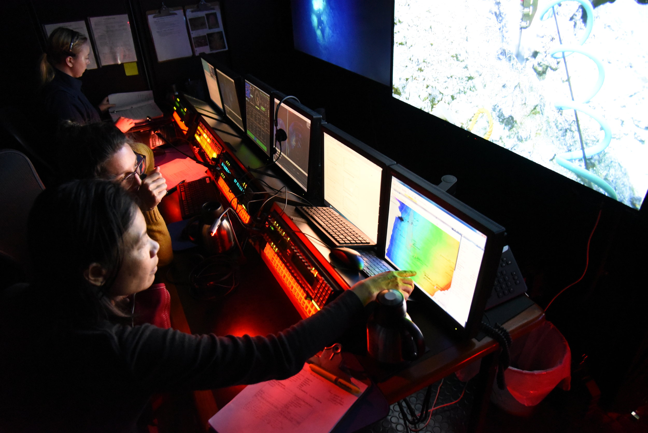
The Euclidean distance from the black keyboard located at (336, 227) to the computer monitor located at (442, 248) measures 0.46 meters.
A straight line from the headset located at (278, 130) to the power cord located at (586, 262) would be 1.28 meters long.
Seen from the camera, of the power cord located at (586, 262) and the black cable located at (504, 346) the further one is the power cord.
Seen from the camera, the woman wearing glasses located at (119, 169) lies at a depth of 1.68 meters.
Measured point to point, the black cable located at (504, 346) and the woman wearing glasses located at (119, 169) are 1.39 meters apart.
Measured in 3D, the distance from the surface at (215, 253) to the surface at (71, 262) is 0.74 meters.
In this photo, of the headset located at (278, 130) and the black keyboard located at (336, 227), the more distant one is the headset.
